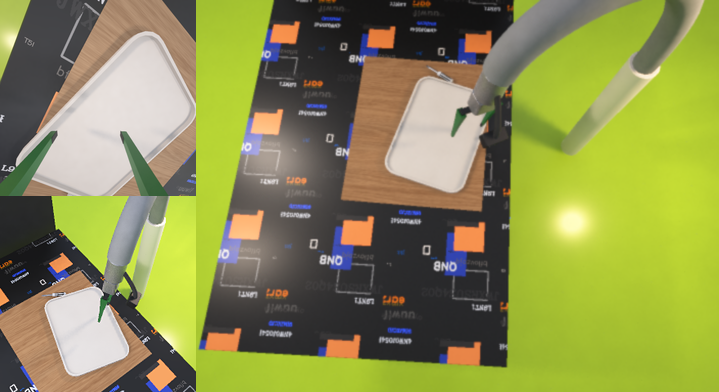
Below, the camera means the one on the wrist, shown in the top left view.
Operator: What distance separates the spot at (130, 0) from the camera? A rough figure will do.
Robot: approximately 13 centimetres
Operator: Distance of the spot at (5, 40) from the lens? A rough figure will do.
Robot: approximately 58 centimetres
Operator: In this picture, how far from the camera is the tray at pixel (110, 108)? A rough figure will do.
Robot: approximately 17 centimetres
Operator: What's the distance to the spot at (119, 97) from the camera position? A rough figure will do.
Robot: approximately 17 centimetres
Operator: Compute the depth of the spot at (28, 103) in camera coordinates. A rough figure will do.
Robot: approximately 15 centimetres
Operator: What depth would a depth sensor at the camera report for the spot at (26, 115)? A rough figure will do.
Robot: approximately 15 centimetres
Operator: Please tell me whether the spot at (149, 52) or the spot at (168, 148) is farther from the camera.
Robot: the spot at (168, 148)
